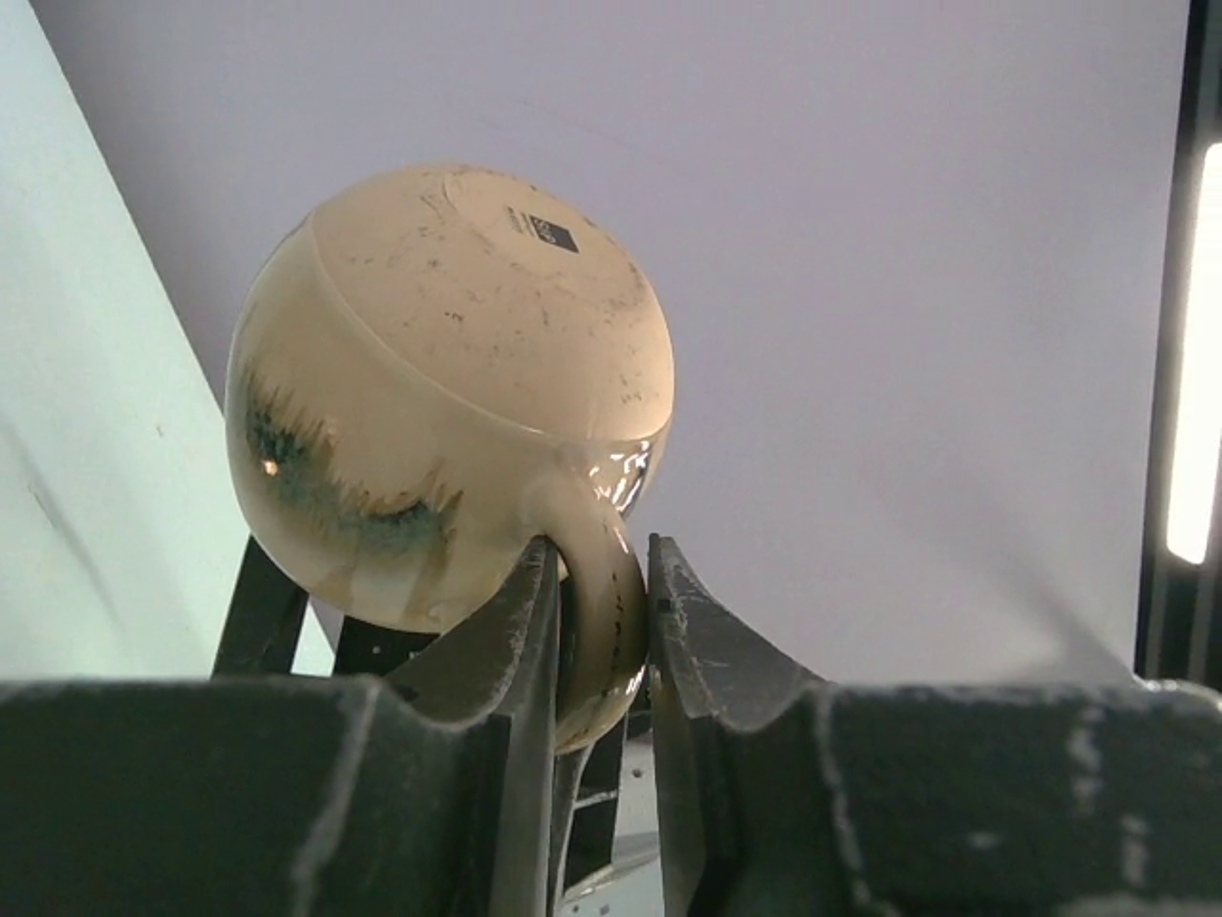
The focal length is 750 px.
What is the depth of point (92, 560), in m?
0.386
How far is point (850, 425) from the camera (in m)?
0.783
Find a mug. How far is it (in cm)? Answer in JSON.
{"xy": [451, 381], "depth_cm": 13.3}
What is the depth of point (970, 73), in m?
0.664
